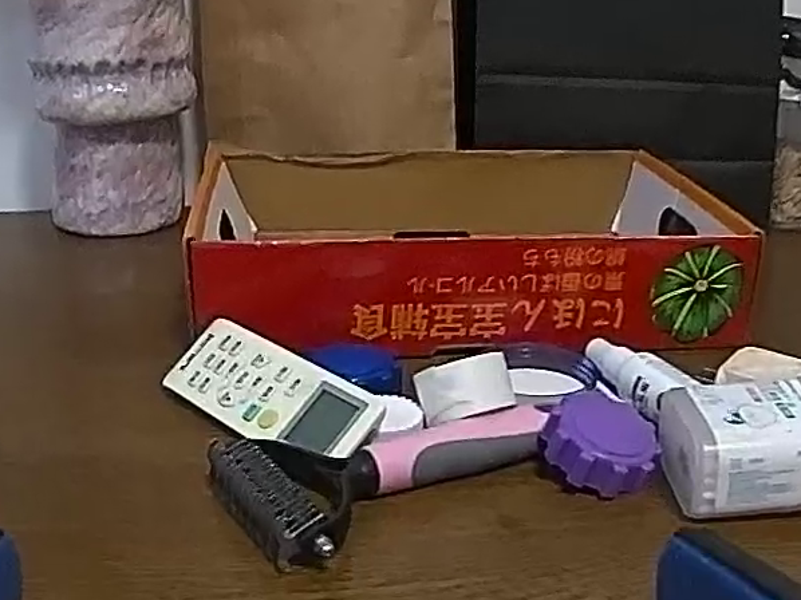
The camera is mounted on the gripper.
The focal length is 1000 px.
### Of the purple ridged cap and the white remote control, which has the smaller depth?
The purple ridged cap

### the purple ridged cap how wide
5.1 centimetres

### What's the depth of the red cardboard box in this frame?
53.7 centimetres

